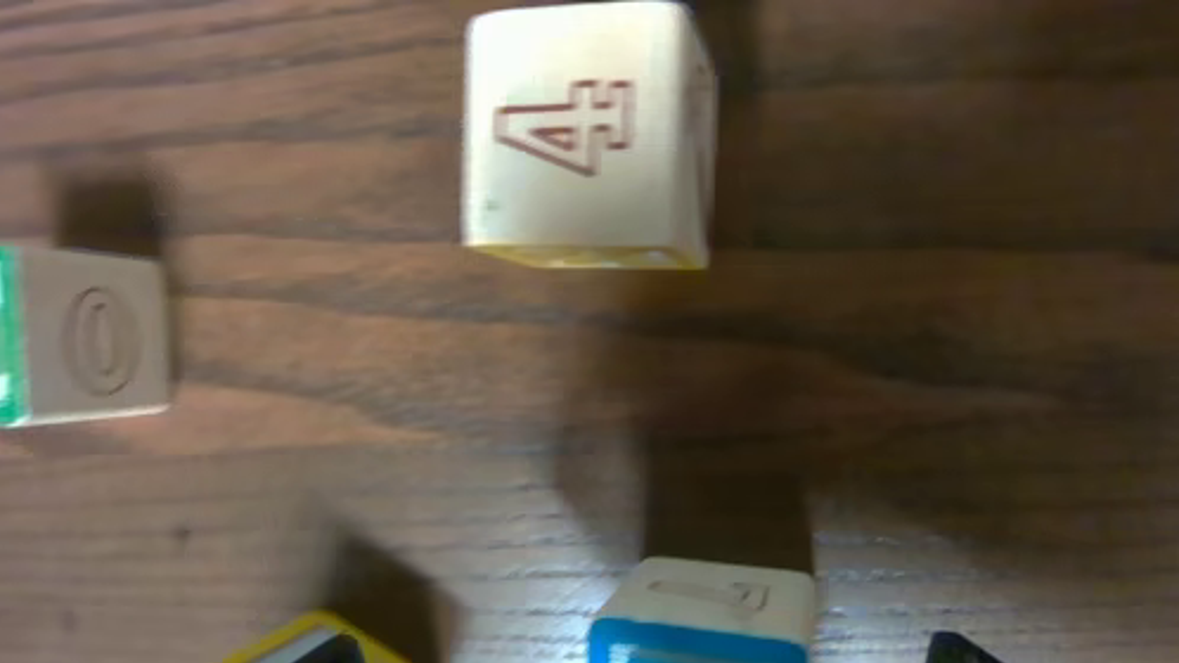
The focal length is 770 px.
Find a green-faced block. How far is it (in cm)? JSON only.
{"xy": [27, 327], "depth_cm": 12.6}
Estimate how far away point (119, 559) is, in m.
0.16
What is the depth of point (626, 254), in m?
0.11
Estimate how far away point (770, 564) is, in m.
0.13
